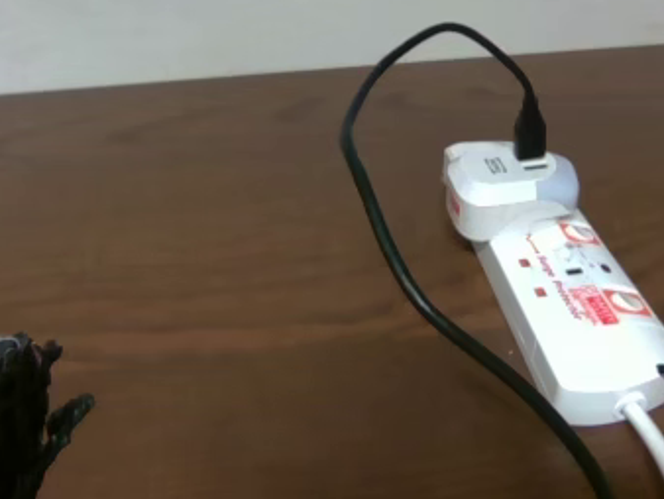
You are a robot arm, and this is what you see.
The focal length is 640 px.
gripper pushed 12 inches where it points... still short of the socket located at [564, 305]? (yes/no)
no
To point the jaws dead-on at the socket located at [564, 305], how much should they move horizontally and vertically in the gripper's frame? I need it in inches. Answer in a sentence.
Move 3.8 inches right and 4.4 inches down.
